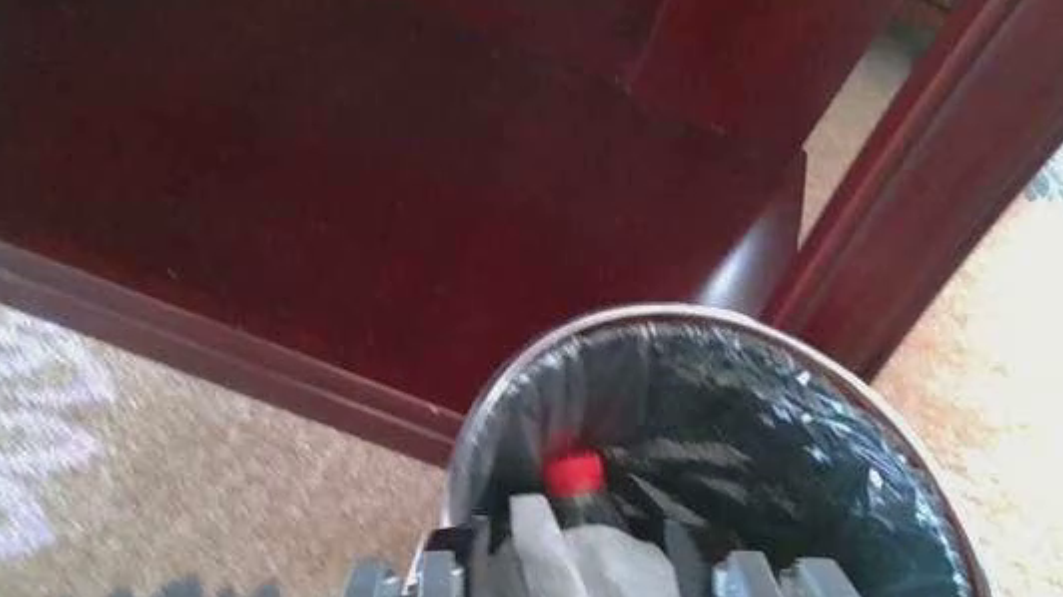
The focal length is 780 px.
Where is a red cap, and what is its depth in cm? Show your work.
Pixel: (576, 472)
Edges: (544, 474), (604, 474)
Apparent size = 604 - 544 = 60 px
Real size ≈ 3.5 cm
Depth = focal length × real size / apparent size = 780 × 3.5 / 60 = 45.5 cm
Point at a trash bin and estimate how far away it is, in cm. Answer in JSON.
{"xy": [732, 432], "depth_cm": 41.3}
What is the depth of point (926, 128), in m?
0.363
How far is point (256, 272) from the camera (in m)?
0.544
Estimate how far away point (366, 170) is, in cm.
62.5
